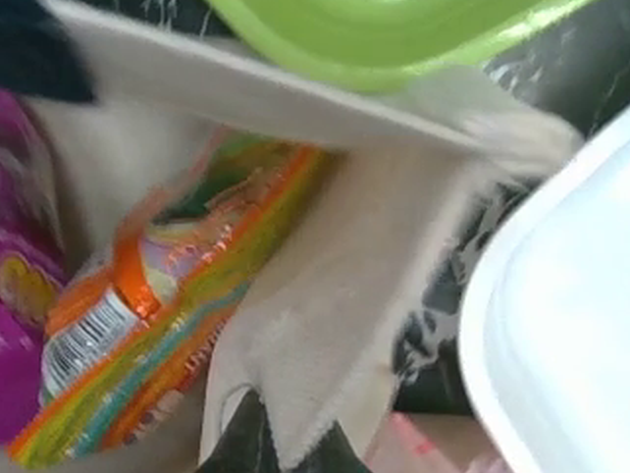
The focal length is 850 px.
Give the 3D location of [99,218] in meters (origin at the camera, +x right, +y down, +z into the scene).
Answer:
(-0.089, -0.007, 0.348)

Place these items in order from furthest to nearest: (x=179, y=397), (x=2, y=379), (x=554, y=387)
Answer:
1. (x=554, y=387)
2. (x=2, y=379)
3. (x=179, y=397)

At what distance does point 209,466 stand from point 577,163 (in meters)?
0.212

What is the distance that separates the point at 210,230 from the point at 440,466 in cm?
14.8

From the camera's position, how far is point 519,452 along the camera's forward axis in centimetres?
30.4

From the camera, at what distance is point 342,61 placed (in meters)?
0.295

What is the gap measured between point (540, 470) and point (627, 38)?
0.175m

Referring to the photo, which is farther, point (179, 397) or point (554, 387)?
point (554, 387)

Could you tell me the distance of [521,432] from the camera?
0.310 m

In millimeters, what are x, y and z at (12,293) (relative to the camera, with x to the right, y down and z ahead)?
(-100, 19, 279)

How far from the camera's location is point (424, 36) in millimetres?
321

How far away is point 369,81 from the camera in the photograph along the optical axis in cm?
28.4

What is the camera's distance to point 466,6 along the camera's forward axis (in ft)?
1.128

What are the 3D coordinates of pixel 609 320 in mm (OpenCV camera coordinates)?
(127, 37, 367)

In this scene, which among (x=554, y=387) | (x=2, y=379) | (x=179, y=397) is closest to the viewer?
(x=179, y=397)

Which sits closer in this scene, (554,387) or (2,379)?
(2,379)

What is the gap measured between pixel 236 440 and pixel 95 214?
252mm

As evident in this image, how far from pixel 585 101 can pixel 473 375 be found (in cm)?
13.1

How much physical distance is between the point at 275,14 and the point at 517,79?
0.109 meters

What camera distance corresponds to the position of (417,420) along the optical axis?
0.367m

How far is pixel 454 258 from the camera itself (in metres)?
0.371

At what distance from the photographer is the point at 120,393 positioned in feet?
0.778

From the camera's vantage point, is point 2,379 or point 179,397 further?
point 2,379
